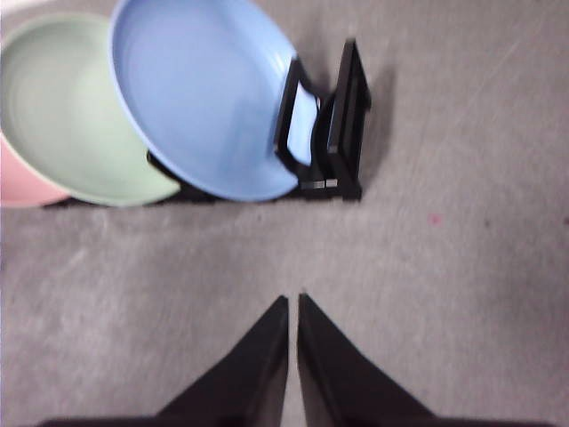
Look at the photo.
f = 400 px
What depth would a depth sensor at the camera report for the spot at pixel (424, 310) (centimeters)? Use a full sentence.

The spot at pixel (424, 310) is at a depth of 29.3 centimeters.

From the camera, how far is the spot at pixel (531, 364) (centimeters)? Use a full sentence.

Looking through the camera, the spot at pixel (531, 364) is about 25.6 centimeters away.

ok so the spot at pixel (106, 250) and the blue plate at (200, 99), which one is further away from the camera in this shot
Use a full sentence.

Between the spot at pixel (106, 250) and the blue plate at (200, 99), the more distant from the lens is the spot at pixel (106, 250).

